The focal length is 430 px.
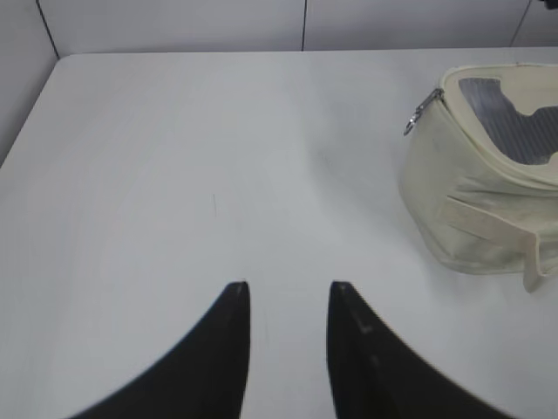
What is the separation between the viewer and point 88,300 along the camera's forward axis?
0.371 metres

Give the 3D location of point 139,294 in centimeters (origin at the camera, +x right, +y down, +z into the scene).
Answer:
(-12.2, 8.7, 37.6)

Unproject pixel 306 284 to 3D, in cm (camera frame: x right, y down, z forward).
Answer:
(2.5, 8.0, 38.8)

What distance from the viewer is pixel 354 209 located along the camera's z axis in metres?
0.449

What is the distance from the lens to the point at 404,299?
382mm

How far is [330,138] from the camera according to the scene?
523 millimetres

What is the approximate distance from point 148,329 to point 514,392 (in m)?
0.292

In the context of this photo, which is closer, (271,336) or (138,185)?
(271,336)

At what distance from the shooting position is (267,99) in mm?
572

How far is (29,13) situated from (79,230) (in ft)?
1.100

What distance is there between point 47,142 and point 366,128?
380 millimetres

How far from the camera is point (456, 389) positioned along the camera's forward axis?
0.233ft

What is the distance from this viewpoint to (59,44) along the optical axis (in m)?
0.631

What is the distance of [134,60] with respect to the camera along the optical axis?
24.55 inches

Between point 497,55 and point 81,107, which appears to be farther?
point 497,55

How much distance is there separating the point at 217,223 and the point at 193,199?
0.043 meters

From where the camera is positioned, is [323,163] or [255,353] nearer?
[255,353]

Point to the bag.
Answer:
(471, 219)
